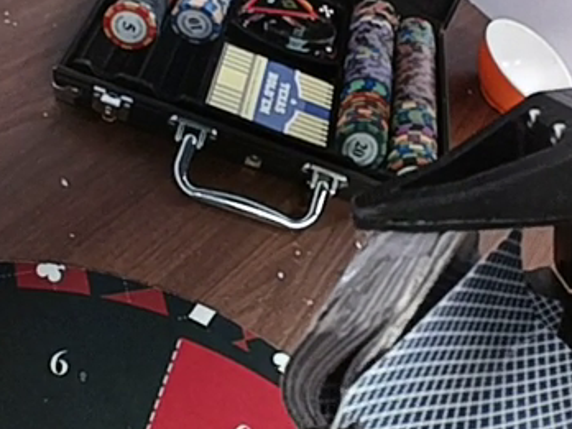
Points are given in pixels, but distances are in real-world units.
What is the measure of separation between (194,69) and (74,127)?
0.095m

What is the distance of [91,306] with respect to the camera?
30.3cm

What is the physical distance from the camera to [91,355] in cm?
29.1

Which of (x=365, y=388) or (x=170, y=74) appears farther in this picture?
(x=170, y=74)

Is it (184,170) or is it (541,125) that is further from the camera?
(184,170)

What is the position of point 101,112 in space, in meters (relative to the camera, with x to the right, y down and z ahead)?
(-0.125, -0.066, 0.353)

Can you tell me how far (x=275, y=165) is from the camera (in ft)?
1.229

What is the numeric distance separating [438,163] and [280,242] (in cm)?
21.4

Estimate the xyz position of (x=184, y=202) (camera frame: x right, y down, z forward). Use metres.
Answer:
(-0.066, -0.007, 0.357)

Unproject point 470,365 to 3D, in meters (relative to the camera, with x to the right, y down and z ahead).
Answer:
(0.045, 0.038, 0.129)

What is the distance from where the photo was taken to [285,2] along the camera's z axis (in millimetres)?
439

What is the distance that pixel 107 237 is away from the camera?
32.8 centimetres

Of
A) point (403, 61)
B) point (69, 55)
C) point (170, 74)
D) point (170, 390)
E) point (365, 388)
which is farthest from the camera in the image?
point (403, 61)

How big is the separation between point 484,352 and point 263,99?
11.36 inches

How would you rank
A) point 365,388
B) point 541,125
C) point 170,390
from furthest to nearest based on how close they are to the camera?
point 170,390, point 541,125, point 365,388

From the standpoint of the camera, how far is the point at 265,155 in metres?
0.368

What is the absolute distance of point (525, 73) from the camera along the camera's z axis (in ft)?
1.758

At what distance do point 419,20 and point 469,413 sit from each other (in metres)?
0.428

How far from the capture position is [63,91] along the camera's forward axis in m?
0.343

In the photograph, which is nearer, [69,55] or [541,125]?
[541,125]

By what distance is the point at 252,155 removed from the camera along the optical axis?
370 mm

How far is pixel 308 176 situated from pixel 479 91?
257 millimetres

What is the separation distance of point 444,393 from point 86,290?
0.787 ft
